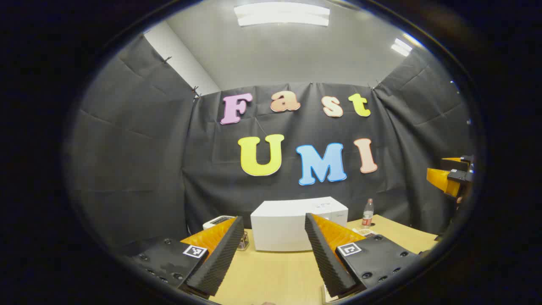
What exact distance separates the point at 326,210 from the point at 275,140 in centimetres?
66.6

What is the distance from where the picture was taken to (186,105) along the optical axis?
3.474ft

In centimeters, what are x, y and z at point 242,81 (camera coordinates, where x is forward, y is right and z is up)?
(242.2, -62.3, 175.5)

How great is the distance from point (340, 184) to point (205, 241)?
0.999 m

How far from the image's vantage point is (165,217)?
632 millimetres

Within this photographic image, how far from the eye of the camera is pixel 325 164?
937mm

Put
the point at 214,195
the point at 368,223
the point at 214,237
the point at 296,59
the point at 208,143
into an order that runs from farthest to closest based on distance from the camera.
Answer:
the point at 296,59 → the point at 208,143 → the point at 214,195 → the point at 368,223 → the point at 214,237

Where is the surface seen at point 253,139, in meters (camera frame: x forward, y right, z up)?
(1.024, -0.146, 0.141)

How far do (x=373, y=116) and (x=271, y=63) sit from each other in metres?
2.050

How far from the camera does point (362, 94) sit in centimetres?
107.7

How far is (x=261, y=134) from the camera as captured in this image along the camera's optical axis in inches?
40.79

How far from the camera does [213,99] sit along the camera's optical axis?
1.178 meters

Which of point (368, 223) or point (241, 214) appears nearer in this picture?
point (368, 223)

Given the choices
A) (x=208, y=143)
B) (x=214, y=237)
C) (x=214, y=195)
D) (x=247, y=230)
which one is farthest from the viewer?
(x=208, y=143)

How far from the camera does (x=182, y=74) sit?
1.391 m

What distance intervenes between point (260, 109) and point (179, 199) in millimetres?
1088

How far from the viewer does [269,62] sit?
1.946m

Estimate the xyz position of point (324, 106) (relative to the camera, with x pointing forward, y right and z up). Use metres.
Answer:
(1.056, 0.461, 0.487)

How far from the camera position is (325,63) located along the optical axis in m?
1.795

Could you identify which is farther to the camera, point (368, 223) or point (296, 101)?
point (296, 101)

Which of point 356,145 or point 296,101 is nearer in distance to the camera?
point 356,145

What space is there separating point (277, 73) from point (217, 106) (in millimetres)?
1784

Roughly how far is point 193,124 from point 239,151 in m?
0.561
